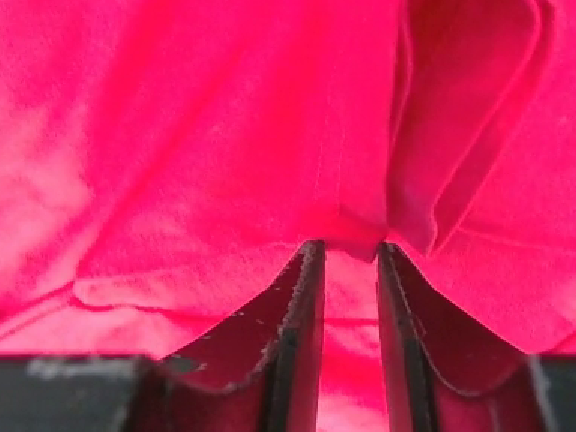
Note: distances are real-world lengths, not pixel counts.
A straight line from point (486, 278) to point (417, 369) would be 0.087 m long.
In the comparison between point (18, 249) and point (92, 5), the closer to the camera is point (92, 5).
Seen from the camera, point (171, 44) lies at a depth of 0.149 m.
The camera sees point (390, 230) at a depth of 0.158 m.
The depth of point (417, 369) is 0.082 m.
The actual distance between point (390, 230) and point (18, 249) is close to 0.110 m.
